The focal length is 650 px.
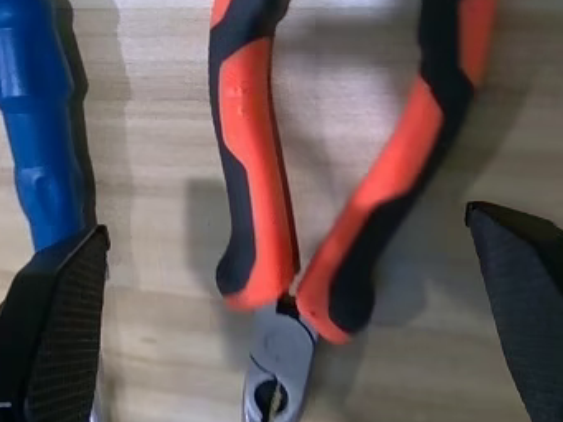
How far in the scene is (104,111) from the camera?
0.178 metres

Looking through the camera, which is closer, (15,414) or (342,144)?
(15,414)

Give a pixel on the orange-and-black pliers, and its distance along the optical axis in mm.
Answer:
[263,168], 156 mm

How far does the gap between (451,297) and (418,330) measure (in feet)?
0.043

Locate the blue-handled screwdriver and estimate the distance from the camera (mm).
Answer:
[35,126], 165 mm

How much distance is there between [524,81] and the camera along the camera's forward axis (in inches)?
5.81

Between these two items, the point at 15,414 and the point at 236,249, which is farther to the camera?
the point at 236,249

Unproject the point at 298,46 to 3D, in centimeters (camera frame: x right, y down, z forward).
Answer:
(0.4, -4.0, 15.8)

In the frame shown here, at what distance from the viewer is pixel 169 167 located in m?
0.180

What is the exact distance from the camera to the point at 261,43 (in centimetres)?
15.0

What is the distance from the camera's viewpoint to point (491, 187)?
15.8 cm

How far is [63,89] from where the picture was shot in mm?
167

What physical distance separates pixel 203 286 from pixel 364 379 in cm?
5.3

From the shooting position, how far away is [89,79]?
176mm

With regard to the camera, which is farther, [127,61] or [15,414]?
[127,61]

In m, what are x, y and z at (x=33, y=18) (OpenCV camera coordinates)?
(-0.062, -0.048, 0.158)

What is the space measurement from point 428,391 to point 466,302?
2.9 centimetres

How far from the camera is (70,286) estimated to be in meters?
0.103

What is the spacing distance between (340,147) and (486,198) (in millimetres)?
37
